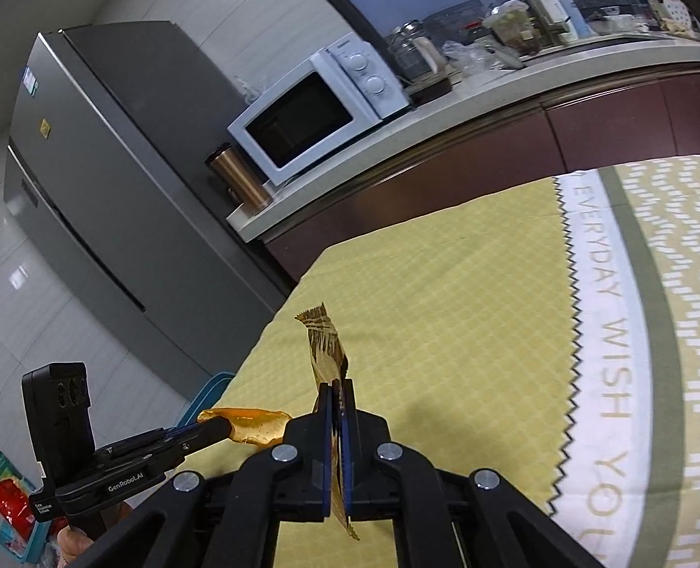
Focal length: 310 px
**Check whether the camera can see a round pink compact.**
nope

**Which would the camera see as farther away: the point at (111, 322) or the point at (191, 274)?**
the point at (111, 322)

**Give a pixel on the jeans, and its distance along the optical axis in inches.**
can't see any jeans

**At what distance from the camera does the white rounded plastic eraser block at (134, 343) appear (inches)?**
not in view

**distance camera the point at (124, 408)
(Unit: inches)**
41.8in

